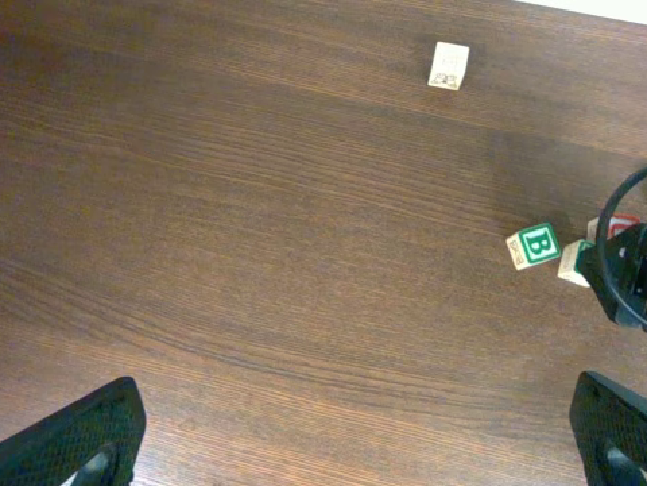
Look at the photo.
Question: how far left-right is the block @ (535, 249) relative to the hand
No need to be exact.
Answer: Right by 6in.

Question: how far ahead of the gripper tips is the block @ (535, 249) along its axis
No need to be exact.
Answer: Approximately 10in.

